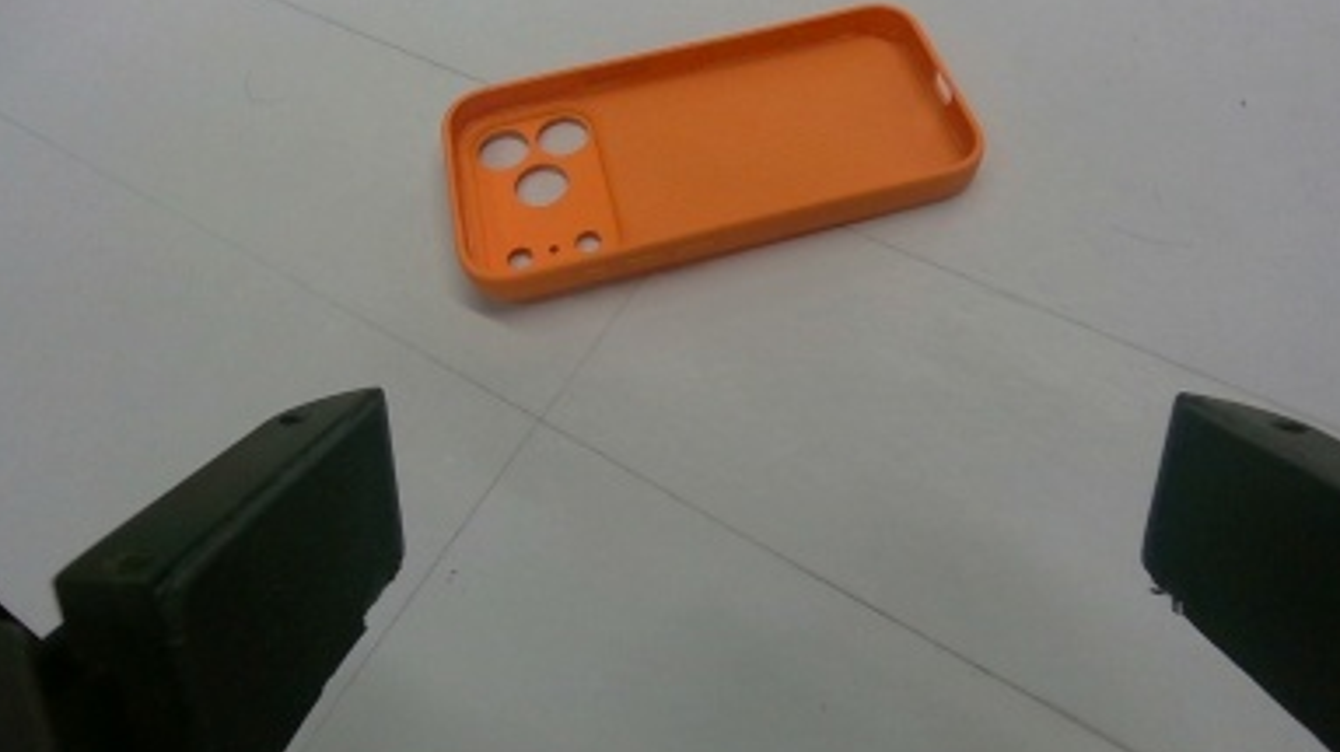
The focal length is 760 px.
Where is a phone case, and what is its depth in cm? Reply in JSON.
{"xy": [711, 141], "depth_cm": 23.8}
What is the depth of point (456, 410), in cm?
20.6
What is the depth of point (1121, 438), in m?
0.186
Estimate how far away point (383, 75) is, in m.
0.267
